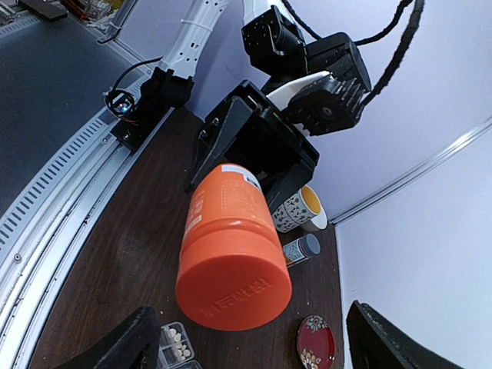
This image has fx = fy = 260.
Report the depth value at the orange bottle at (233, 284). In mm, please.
101 mm.
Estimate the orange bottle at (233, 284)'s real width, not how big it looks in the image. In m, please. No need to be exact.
0.05 m.
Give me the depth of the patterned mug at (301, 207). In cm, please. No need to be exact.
62 cm.
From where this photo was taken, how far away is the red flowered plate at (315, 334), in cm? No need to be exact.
56 cm.
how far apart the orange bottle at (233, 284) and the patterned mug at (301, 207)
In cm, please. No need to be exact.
54 cm.
